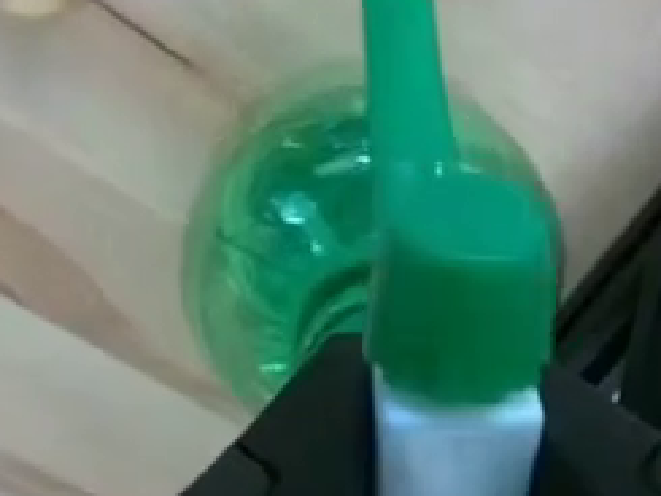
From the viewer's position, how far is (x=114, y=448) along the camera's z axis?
27.0cm

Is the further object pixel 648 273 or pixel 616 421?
pixel 648 273

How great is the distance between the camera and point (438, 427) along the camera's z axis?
0.08 meters

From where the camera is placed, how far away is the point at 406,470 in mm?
79

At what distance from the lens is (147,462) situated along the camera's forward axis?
27.3 cm

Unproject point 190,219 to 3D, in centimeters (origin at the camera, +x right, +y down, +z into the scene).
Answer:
(-3.8, -0.8, 24.4)

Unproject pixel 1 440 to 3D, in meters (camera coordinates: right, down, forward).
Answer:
(-0.098, 0.058, 0.266)

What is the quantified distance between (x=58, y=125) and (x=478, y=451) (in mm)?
182

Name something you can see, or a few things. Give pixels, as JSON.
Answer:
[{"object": "green spray bottle", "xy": [368, 262]}]

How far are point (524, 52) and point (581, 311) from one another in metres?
0.08

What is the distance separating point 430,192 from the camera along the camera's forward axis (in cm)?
7.7

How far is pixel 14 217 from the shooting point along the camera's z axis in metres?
0.24

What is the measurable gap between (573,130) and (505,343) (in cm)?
18.0

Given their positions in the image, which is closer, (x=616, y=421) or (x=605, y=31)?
(x=616, y=421)

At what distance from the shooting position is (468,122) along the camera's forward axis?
237mm

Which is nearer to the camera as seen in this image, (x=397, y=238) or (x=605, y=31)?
(x=397, y=238)

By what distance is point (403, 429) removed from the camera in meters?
0.08

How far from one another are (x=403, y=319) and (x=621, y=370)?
189mm
